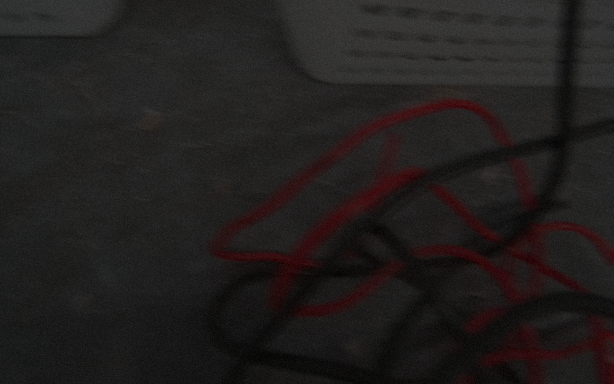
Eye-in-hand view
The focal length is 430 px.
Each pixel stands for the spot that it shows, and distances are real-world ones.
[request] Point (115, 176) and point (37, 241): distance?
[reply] about 3.1 cm
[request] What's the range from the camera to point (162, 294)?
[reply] about 14.8 cm
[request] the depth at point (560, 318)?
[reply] about 15.6 cm
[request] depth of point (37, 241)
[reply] about 15.2 cm
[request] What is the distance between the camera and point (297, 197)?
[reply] about 16.5 cm
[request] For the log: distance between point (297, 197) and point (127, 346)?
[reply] about 7.2 cm
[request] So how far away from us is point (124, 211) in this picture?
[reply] about 15.8 cm
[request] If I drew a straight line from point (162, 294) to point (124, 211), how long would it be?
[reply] about 3.2 cm
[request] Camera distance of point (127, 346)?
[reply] about 14.2 cm
